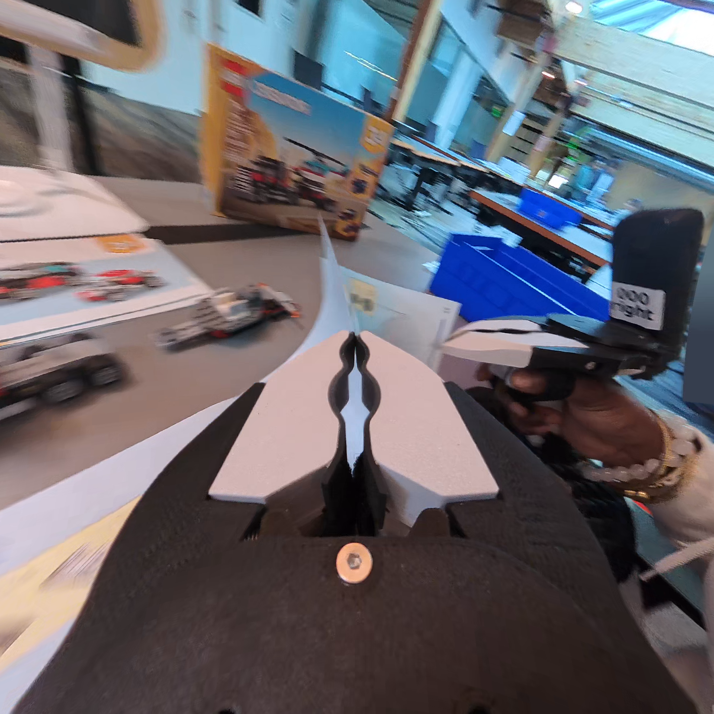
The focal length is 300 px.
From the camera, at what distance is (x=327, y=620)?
43mm

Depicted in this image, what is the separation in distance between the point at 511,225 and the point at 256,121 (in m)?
1.59

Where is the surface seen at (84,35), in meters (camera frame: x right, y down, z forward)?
(-0.234, -0.277, 0.258)

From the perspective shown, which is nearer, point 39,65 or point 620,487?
point 620,487

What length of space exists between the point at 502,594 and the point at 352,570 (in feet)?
0.08

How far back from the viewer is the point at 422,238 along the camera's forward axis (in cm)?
335.3

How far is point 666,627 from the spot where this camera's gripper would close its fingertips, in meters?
0.39

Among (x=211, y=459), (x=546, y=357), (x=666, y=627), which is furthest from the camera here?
(x=666, y=627)

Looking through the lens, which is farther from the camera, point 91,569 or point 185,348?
point 185,348

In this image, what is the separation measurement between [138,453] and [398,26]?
669.5 centimetres

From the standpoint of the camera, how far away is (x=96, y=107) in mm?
2806

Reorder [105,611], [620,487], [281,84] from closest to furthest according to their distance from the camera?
[105,611] → [620,487] → [281,84]

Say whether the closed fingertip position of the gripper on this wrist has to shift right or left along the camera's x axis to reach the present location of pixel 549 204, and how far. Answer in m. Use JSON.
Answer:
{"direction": "right", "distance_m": 1.032}

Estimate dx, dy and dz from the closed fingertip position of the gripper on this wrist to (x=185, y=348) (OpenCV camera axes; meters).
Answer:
(-0.146, 0.003, 0.113)

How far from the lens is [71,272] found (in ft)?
0.89

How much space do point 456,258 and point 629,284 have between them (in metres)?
0.28

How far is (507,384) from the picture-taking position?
0.720ft

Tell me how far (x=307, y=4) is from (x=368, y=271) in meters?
5.91

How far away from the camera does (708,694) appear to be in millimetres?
181

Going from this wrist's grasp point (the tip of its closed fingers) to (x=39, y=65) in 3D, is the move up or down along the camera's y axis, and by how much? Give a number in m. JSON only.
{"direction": "up", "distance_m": 0.263}

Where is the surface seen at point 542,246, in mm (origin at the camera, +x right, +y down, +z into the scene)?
(967, -575, 1563)

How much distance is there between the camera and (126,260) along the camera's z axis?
1.010 ft

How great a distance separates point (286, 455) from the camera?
72mm

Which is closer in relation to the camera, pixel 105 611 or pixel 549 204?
pixel 105 611

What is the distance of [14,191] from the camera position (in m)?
0.31

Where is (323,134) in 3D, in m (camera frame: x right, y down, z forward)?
(-0.049, -0.328, 0.440)

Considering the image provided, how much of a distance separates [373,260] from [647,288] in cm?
40.8
